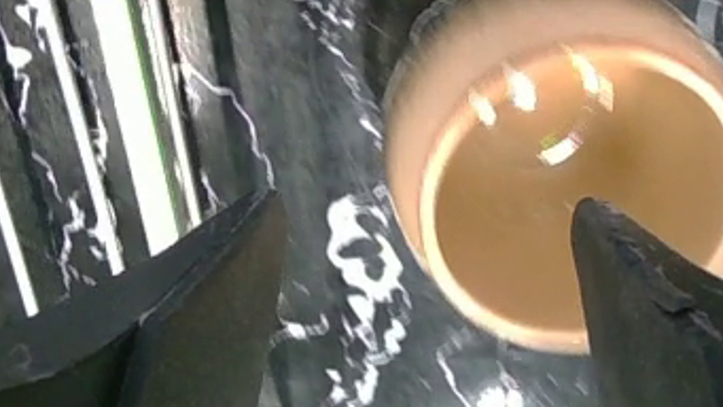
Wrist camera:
> How far is the fingertip position from the pale-inside cup at 609,121?
About 14.3 cm straight-line.
